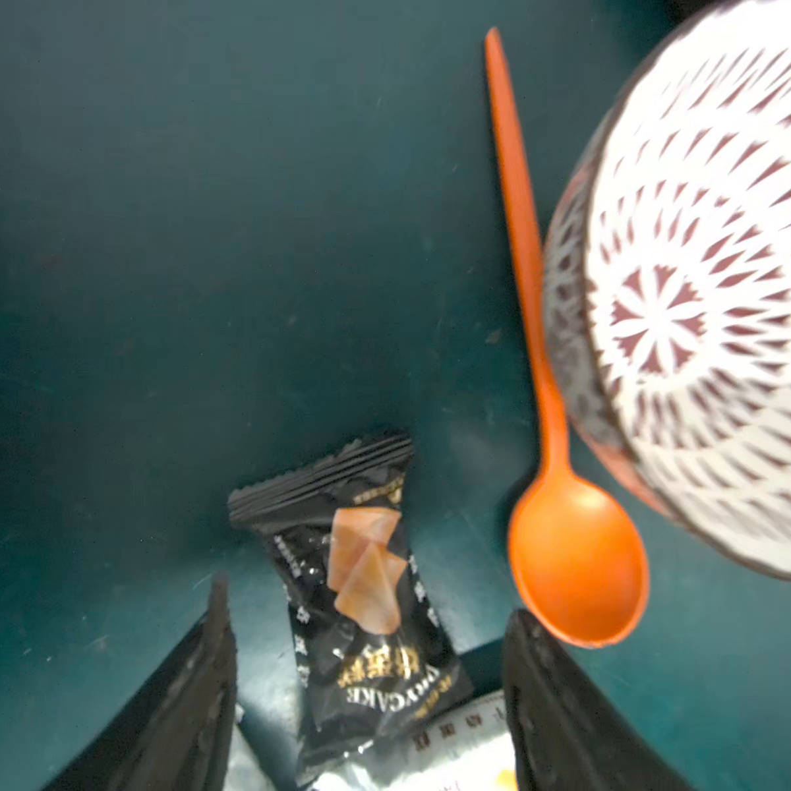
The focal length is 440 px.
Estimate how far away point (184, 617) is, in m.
0.124
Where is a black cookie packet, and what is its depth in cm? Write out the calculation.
Position in the image: (361, 604)
Endpoints: (316, 462), (388, 737)
Size in pixels = sqrt((388 - 316)^2 + (737 - 462)^2) = 284 px
Real size: about 7.6 cm
Distance = focal length * real size / size in pixels = 440 * 7.6 / 284 = 11.8 cm
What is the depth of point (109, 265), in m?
0.123
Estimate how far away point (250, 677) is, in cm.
12.7
